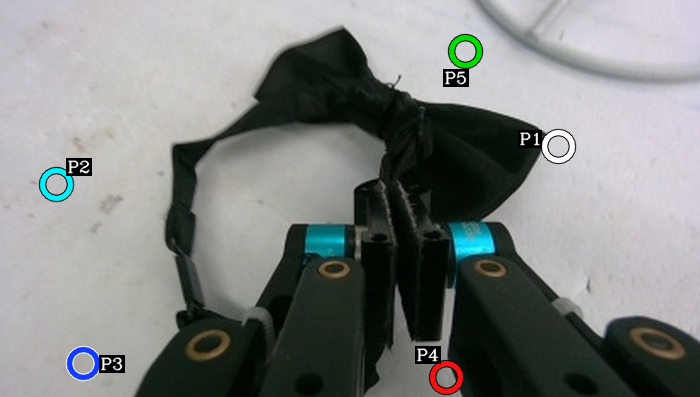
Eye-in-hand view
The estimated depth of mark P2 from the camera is 141 mm.
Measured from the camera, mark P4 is 107 mm away.
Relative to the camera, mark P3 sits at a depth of 116 mm.
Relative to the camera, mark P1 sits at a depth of 130 mm.
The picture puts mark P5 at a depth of 149 mm.
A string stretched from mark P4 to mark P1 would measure 87 mm.
